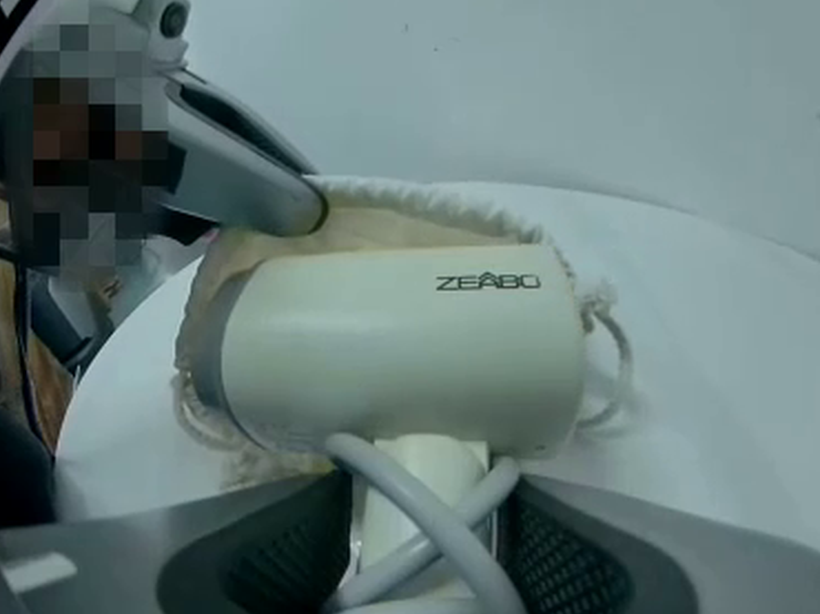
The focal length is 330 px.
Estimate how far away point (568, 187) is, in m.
0.385
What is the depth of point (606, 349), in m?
0.192
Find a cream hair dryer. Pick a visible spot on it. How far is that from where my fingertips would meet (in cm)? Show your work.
Where the fingertips would meet: pixel (409, 469), depth ≈ 10.7 cm
Cream hair dryer: pixel (386, 335), depth ≈ 8.7 cm
Forward = object depth - fingertip depth = 8.7 - 10.7 = -2.0 cm
Right of the fingertips ≈ -0.4 cm
Down from the fingertips ≈ -4.7 cm
Straight-line distance = sqrt(forward^2 + right^2 + down^2) = sqrt((-2.0)^2 + (-0.4)^2 + (-4.7)^2) = 5.1 cm
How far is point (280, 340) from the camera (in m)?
0.090
